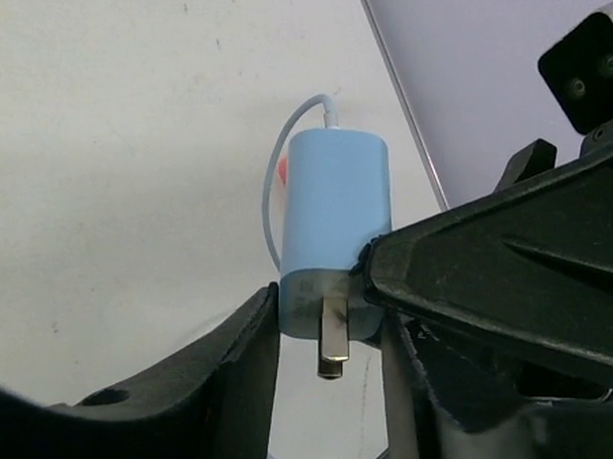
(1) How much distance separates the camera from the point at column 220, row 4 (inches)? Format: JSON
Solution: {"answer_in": 18.7}
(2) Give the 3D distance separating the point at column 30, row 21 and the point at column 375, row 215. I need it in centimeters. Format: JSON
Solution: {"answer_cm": 31.4}
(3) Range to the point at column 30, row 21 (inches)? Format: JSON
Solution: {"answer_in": 13.6}
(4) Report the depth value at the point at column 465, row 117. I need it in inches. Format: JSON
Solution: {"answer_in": 26.9}
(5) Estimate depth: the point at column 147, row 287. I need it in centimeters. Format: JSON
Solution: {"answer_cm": 34.2}
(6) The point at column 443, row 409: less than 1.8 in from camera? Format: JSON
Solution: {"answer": false}
